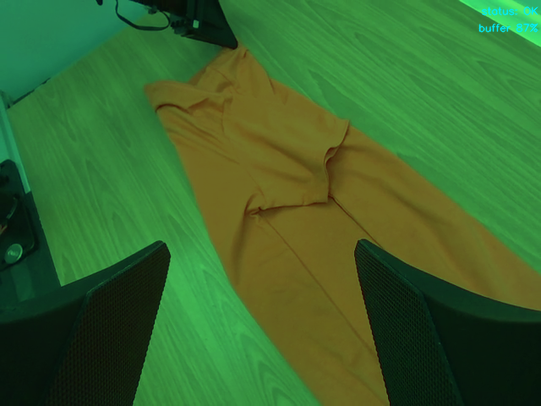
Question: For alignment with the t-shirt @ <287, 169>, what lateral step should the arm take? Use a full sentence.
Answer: Measured sideways from the fingers, the position of the t-shirt @ <287, 169> is 2.6 cm to the right.

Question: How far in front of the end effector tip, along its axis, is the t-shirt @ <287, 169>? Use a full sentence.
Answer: Along the gripper's pointing direction, the t-shirt @ <287, 169> lies ahead of the fingertips by 22.3 cm.

